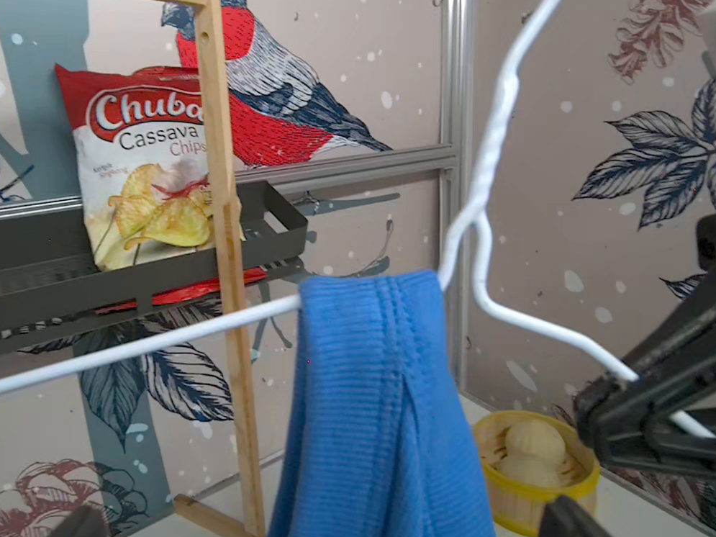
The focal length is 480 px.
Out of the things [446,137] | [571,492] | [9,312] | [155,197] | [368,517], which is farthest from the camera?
[446,137]

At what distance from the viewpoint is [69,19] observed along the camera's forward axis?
1.675 feet

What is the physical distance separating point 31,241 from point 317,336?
1.643 feet

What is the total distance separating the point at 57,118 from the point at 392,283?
1.860ft

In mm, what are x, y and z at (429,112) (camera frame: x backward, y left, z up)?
(-866, -123, 260)

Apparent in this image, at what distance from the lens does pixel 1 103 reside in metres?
0.491

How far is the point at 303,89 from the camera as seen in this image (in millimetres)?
709

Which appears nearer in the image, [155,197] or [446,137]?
[155,197]

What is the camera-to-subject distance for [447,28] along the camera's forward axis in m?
0.830

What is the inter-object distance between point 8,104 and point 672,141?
0.793 metres

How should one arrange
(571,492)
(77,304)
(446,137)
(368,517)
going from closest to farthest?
(368,517) → (77,304) → (571,492) → (446,137)

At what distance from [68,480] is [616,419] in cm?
69.7

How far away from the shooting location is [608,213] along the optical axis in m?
0.729

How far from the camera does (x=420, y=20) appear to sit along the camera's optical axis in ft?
2.638

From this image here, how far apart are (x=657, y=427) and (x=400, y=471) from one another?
0.080 m

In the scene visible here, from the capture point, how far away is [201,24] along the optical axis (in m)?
0.409

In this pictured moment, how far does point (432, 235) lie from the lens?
3.164ft

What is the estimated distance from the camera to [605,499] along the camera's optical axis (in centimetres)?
70.0

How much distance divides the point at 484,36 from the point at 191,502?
80.5 centimetres

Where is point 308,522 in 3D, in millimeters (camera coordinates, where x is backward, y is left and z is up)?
(-115, 12, -55)

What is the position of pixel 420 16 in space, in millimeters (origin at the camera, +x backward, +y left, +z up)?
(-803, -100, 392)

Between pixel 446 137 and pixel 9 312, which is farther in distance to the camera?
pixel 446 137
